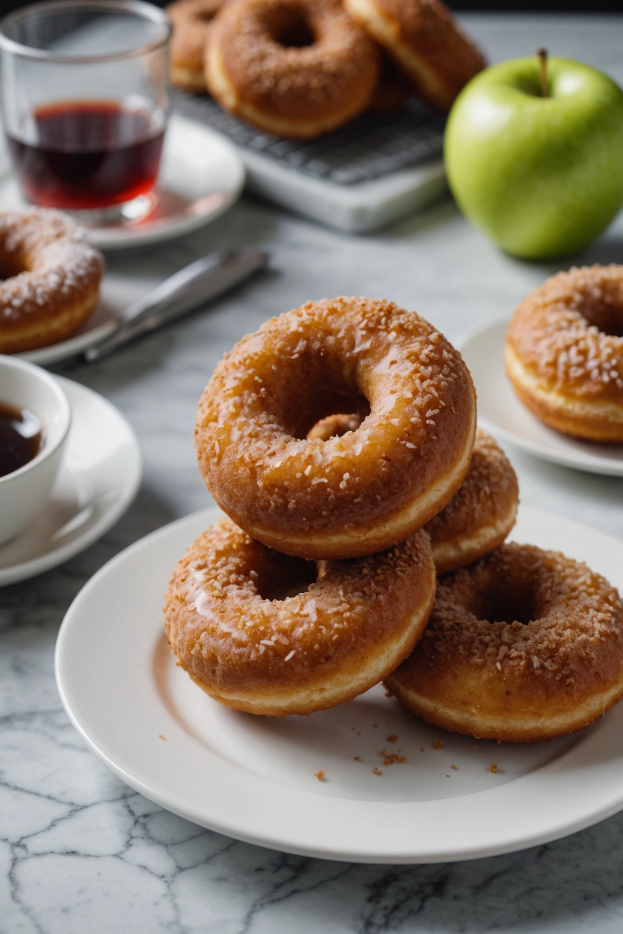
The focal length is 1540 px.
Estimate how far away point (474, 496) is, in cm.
48.4
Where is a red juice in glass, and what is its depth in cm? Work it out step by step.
Pixel: (88, 154)
Edge pixels: (13, 161), (160, 146)
Size in pixels = √((160 − 13)² + (161 − 146)²) = 148 px
True size ≈ 6.7 cm
Depth = focal length × true size / size in pixels = 1540 × 6.7 / 148 = 69.7 cm
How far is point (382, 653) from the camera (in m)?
0.450
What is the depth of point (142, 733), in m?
0.457
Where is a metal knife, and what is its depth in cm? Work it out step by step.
Pixel: (181, 294)
Edge pixels: (84, 354), (258, 249)
Size in pixels = √((258 − 84)² + (354 − 249)²) = 203 px
True size ≈ 8.8 cm
Depth = focal length × true size / size in pixels = 1540 × 8.8 / 203 = 66.8 cm
